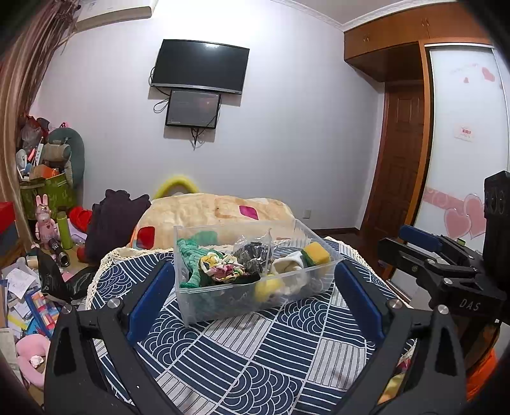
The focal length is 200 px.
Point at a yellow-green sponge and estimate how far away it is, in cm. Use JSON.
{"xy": [316, 254], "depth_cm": 27.7}
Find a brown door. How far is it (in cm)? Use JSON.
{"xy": [402, 153], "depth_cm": 165.6}
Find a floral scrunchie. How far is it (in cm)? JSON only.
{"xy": [220, 267], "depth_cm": 21.3}
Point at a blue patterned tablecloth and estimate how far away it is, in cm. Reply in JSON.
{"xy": [242, 351], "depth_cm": 19.5}
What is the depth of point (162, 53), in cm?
103.5
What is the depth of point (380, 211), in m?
1.968
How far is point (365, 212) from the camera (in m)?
2.217
